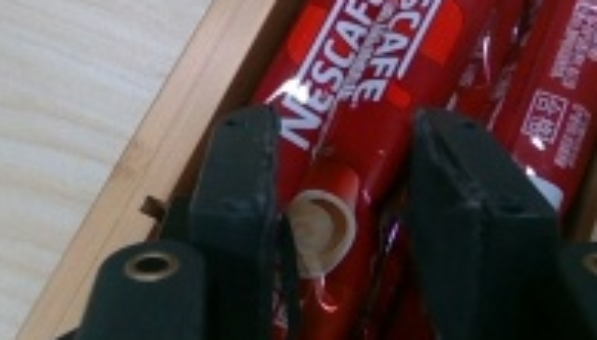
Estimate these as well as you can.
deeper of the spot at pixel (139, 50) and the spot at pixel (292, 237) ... spot at pixel (139, 50)
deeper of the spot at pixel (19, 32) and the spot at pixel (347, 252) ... spot at pixel (19, 32)
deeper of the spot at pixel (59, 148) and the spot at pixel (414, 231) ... spot at pixel (59, 148)
